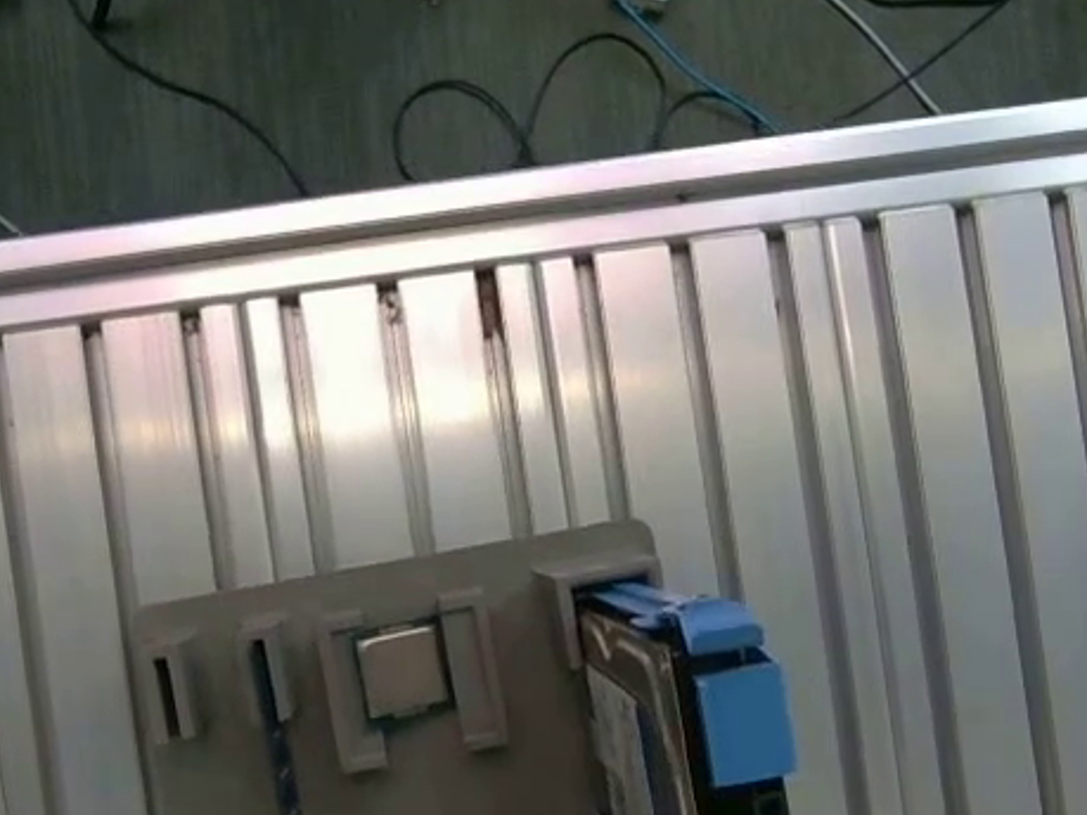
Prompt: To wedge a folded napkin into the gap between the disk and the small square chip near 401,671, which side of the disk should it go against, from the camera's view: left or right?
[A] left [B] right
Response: A

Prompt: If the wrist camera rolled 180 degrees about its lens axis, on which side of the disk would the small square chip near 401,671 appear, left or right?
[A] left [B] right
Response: B

